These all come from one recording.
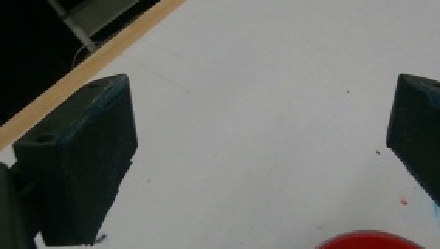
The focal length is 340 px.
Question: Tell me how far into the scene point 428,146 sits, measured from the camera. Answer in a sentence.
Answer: From the viewpoint of this photo, point 428,146 is 3.3 inches away.

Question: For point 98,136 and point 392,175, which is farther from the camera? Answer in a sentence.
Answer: Comparing how far point 98,136 and point 392,175 are from the camera, the farther is point 392,175.

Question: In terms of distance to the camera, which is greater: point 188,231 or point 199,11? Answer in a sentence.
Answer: Depth comparison of point 188,231 and point 199,11: the farther is point 199,11.

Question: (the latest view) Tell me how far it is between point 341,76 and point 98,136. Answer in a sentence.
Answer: The distance separating point 341,76 and point 98,136 is roughly 8.4 inches.

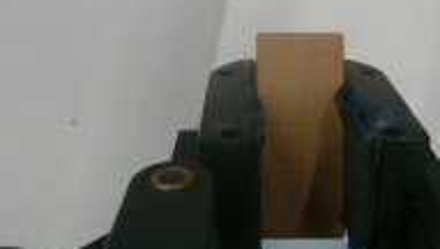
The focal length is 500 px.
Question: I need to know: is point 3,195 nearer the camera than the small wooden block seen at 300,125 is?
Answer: No.

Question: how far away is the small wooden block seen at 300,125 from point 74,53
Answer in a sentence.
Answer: The distance separating point 74,53 and the small wooden block seen at 300,125 is roughly 5.9 inches.

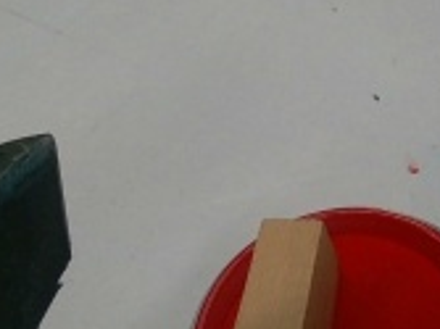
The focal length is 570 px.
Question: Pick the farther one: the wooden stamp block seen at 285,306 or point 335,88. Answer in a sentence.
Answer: Of the wooden stamp block seen at 285,306 and point 335,88, the one sitting further away is point 335,88.

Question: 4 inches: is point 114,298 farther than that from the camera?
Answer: Yes.

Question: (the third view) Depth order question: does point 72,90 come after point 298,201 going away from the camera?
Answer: Yes.

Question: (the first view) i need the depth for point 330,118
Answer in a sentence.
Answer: The depth at point 330,118 is 9.2 inches.

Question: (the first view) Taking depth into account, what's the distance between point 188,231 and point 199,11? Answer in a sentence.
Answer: The 3D distance between point 188,231 and point 199,11 comes to 11.2 inches.

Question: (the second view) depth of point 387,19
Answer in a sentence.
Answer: The distance from the camera to point 387,19 comes out to 7.4 inches.

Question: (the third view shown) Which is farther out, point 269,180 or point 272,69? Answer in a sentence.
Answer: Of point 269,180 and point 272,69, the camera is farther from point 272,69.

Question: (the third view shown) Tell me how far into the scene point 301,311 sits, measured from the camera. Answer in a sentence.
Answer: Point 301,311 sits 4.6 inches from the camera.

